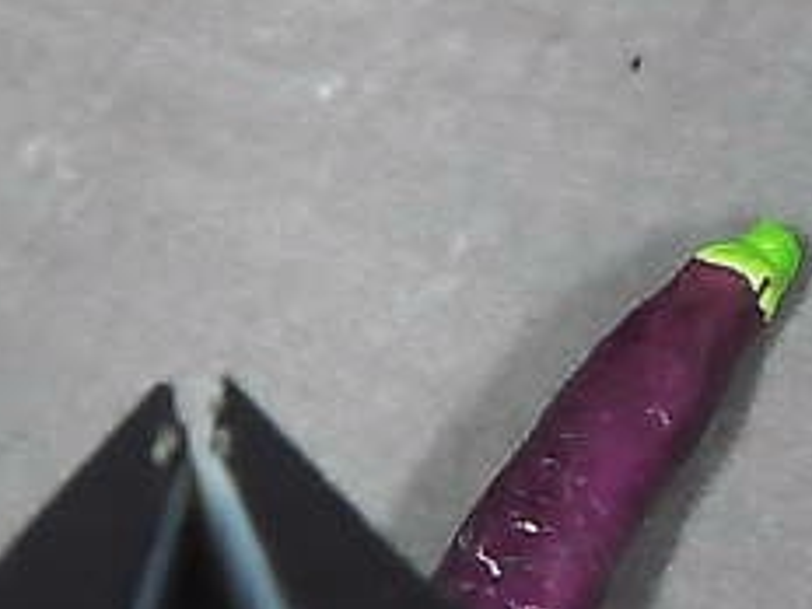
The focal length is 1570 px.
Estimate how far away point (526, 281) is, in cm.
41.6
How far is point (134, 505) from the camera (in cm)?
10.5
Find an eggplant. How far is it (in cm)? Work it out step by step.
Pixel: (614, 453)
Edges: (562, 391), (684, 460)
Size in the image = √((684 − 562)² + (460 − 391)²) = 140 px
True size ≈ 3.1 cm
Distance from the camera = focal length × true size ÷ size in the image = 1570 × 3.1 ÷ 140 = 34.8 cm
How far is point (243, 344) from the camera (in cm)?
42.6
